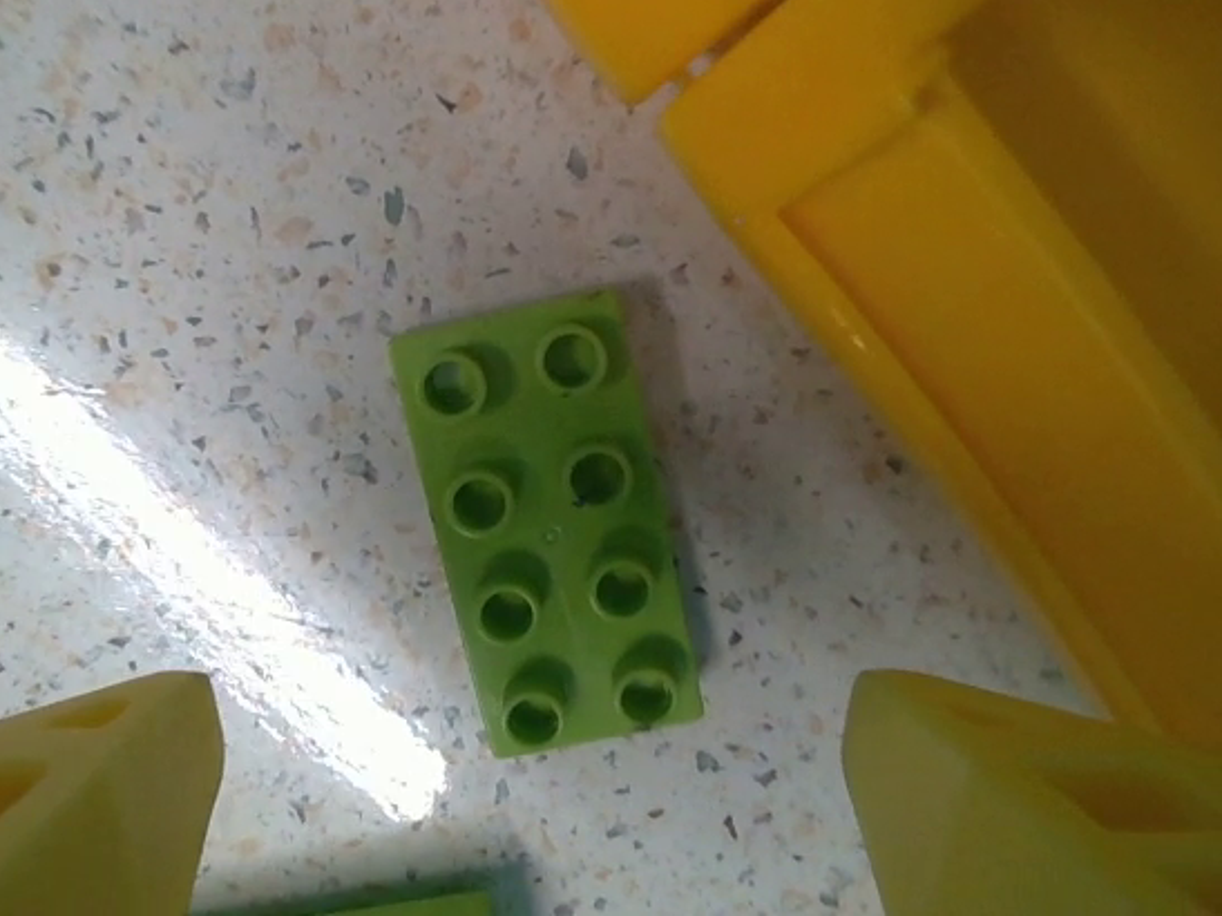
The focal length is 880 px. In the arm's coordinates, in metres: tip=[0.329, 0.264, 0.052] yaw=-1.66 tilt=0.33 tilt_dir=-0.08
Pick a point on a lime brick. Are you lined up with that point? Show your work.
Lime brick: at (548, 526)
Where the gripper would land: (529, 615)
Offset right in the image: about 0.003 m
Offset up in the image: about 0.012 m
Image right, in the arm's axes = (cos(yaw), sin(yaw)) = (cos(-1.66), sin(-1.66)) = (-0.089, -0.996)
Image up, in the arm's axes = (-sin(yaw), cos(yaw)) = (0.996, -0.089)
Move = offset right * image right + offset up * image up = 0.003 * (-0.089, -0.996) + 0.012 * (0.996, -0.089) = (0.012, -0.004) m
Target = tip + move = (0.329, 0.264) + (0.012, -0.004) = (0.341, 0.260) m
Distance to move = sqrt(0.012^2 + (-0.004)^2) = 0.013 m
Lined up (within 0.02 m)? 0.013 < 0.02, so yes
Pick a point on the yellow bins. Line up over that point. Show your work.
Yellow bins: at (917, 159)
Where the gripper would land: (529, 615)
Offset right in the image: about 0.035 m
Offset up in the image: about 0.056 m
Image right, in the arm's axes = (cos(yaw), sin(yaw)) = (cos(-1.66), sin(-1.66)) = (-0.089, -0.996)
Image up, in the arm's axes = (-sin(yaw), cos(yaw)) = (0.996, -0.089)
Move = offset right * image right + offset up * image up = 0.035 * (-0.089, -0.996) + 0.056 * (0.996, -0.089) = (0.053, -0.040) m
Target = tip + move = (0.329, 0.264) + (0.053, -0.040) = (0.382, 0.224) m
Distance to move = sqrt(0.053^2 + (-0.040)^2) = 0.066 m
Lined up to begin with (within 0.02 m)? 0.066 >= 0.02, so no
